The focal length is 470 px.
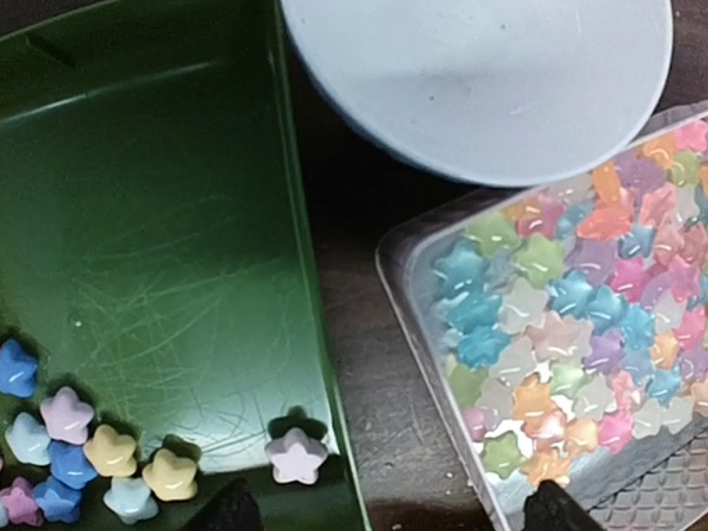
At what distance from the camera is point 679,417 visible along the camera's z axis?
7.43 inches

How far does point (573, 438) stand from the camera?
0.185 metres

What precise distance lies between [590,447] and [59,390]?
231 millimetres

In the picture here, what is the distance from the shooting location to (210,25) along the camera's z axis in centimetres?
13.6

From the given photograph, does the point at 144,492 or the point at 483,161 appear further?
the point at 144,492

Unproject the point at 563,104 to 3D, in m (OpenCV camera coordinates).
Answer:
(0.063, -0.049, 0.128)

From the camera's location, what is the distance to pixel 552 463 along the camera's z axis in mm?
185

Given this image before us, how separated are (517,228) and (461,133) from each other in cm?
5.5

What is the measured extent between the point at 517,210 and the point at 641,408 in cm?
11.8

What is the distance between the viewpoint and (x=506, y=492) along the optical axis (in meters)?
0.187

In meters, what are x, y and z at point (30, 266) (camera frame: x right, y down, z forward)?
(-0.131, 0.000, 0.160)

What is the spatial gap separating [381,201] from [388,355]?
59mm

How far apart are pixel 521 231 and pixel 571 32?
7.5 cm

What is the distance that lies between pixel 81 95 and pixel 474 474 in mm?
207

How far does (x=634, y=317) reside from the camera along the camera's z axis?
17.9 cm

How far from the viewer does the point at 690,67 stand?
0.575 feet

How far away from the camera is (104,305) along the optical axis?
6.51 inches

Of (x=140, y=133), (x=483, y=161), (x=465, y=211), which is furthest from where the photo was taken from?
(x=140, y=133)

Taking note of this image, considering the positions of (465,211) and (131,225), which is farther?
(131,225)

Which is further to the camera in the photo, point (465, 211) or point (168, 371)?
point (168, 371)

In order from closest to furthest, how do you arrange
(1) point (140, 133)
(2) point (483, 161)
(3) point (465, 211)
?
(2) point (483, 161), (3) point (465, 211), (1) point (140, 133)

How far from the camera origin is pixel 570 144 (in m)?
0.116

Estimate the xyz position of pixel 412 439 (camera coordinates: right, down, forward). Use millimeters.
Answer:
(24, 72, 186)
